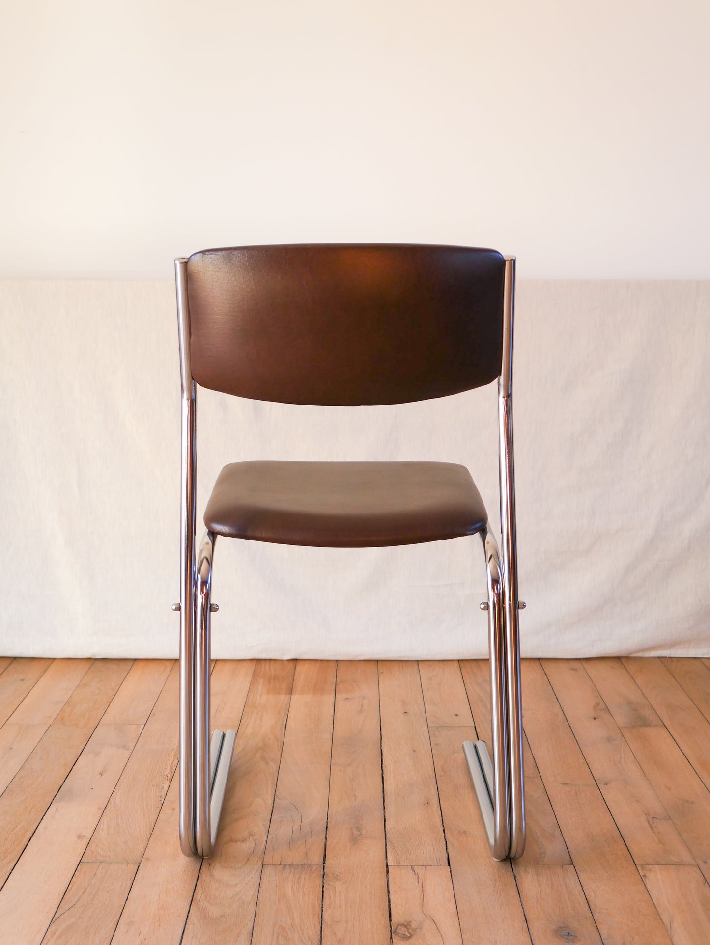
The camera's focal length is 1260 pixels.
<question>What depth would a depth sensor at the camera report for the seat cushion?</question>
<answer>1.72 metres.</answer>
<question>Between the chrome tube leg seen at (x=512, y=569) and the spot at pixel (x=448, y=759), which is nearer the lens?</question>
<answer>The chrome tube leg seen at (x=512, y=569).</answer>
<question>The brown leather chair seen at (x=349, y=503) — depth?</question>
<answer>1.71 metres.</answer>
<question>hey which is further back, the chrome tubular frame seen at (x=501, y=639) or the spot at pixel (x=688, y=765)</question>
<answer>The spot at pixel (x=688, y=765).</answer>
